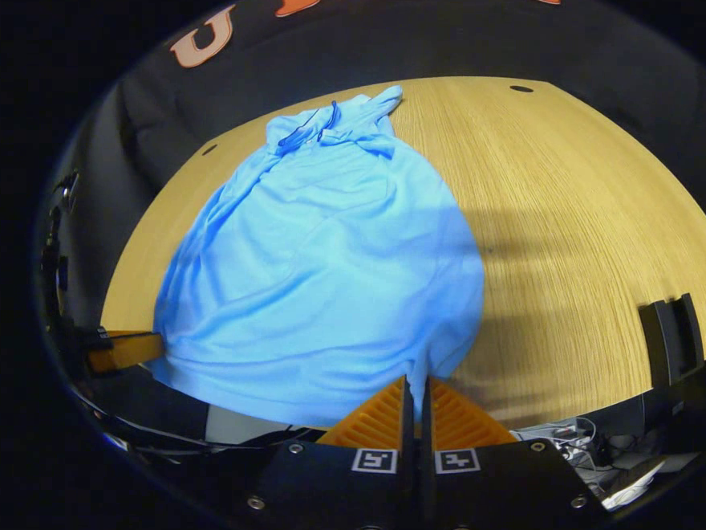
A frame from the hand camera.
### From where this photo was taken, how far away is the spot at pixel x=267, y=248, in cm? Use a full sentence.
The range from the camera to the spot at pixel x=267, y=248 is 23 centimetres.

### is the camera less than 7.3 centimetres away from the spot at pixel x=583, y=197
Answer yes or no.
no

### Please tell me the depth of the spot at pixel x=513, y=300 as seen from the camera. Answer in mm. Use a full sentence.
The distance between the lens and the spot at pixel x=513, y=300 is 133 millimetres.

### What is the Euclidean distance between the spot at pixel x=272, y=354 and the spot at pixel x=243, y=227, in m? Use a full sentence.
The straight-line distance between the spot at pixel x=272, y=354 and the spot at pixel x=243, y=227 is 0.16 metres.

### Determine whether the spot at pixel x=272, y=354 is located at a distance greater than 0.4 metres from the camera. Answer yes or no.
no

